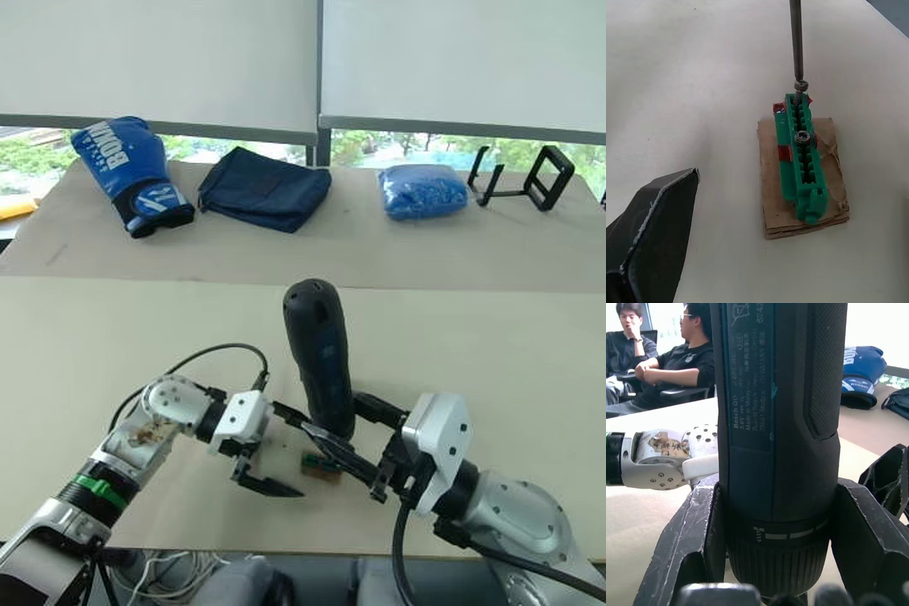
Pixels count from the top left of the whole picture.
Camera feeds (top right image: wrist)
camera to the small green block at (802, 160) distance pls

That's 10.0 centimeters.

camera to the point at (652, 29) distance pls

That's 19.7 centimeters.

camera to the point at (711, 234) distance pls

That's 10.0 centimeters.

